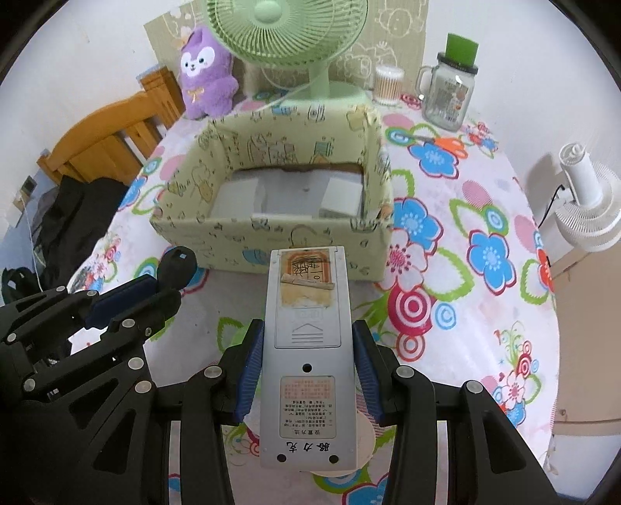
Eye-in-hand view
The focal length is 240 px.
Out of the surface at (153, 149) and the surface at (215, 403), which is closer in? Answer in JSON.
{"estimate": "surface at (215, 403)"}
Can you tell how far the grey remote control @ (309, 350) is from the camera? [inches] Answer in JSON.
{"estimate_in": 4}
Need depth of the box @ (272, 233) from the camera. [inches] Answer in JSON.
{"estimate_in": 6}
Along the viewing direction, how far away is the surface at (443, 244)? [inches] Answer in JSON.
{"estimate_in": 9}
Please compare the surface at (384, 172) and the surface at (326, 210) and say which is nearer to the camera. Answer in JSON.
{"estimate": "surface at (384, 172)"}
